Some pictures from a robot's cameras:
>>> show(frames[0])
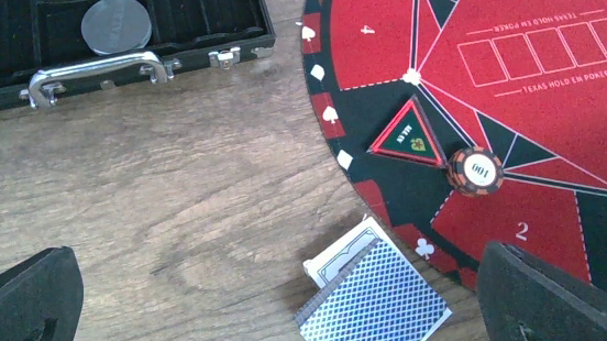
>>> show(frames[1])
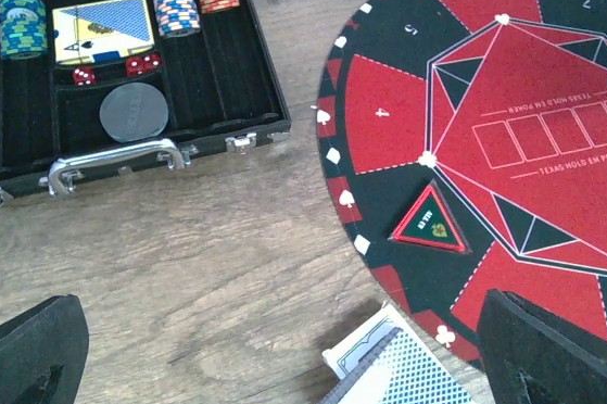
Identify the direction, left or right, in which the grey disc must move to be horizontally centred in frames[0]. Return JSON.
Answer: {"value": "right"}
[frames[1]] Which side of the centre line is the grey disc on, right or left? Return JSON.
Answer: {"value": "left"}
